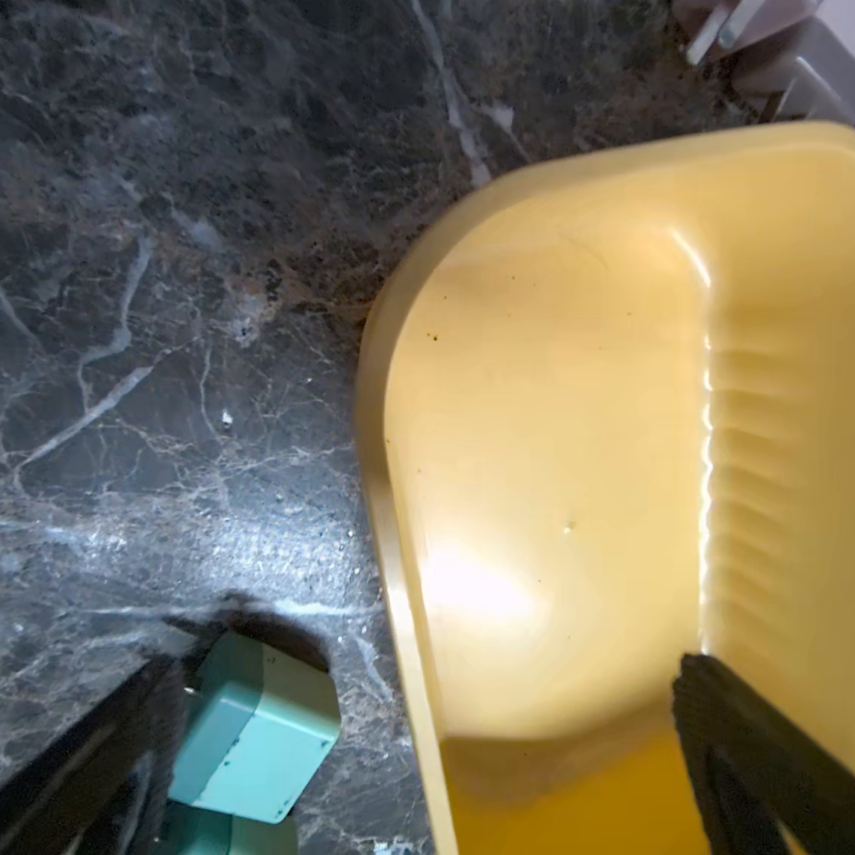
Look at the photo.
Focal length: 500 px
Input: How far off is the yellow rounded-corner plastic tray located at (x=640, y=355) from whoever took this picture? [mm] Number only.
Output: 192
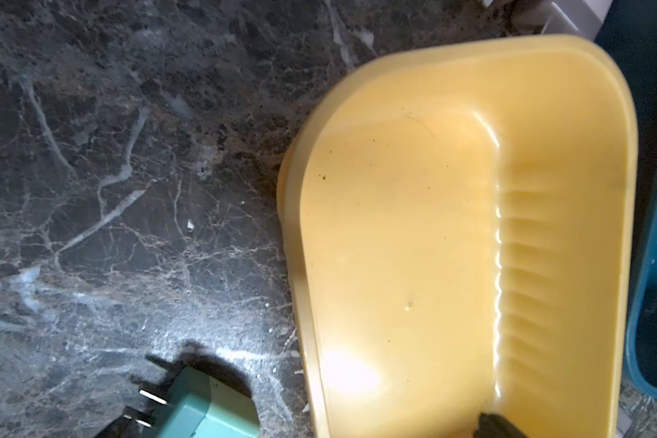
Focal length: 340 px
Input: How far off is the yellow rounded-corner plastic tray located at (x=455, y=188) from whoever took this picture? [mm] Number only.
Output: 202
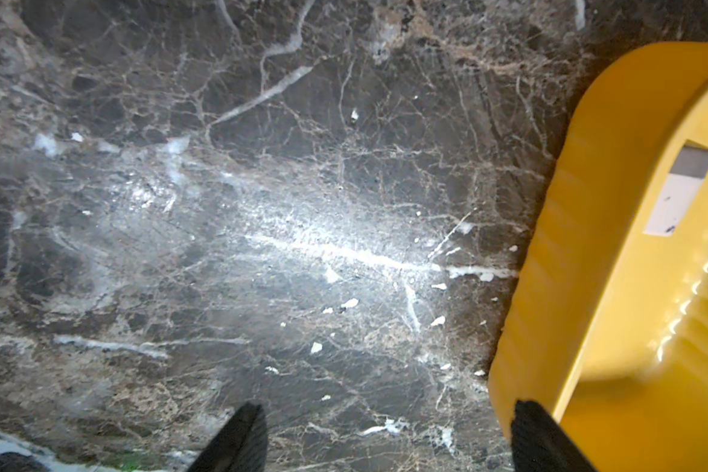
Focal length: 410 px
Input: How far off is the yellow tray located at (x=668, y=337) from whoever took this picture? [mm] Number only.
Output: 276
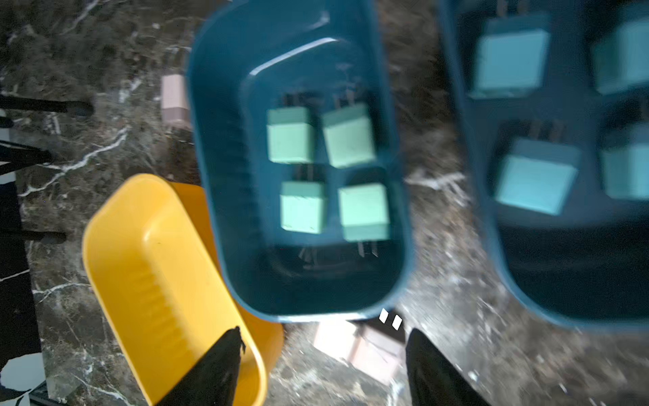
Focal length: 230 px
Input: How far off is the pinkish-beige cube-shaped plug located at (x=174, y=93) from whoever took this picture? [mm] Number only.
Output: 232
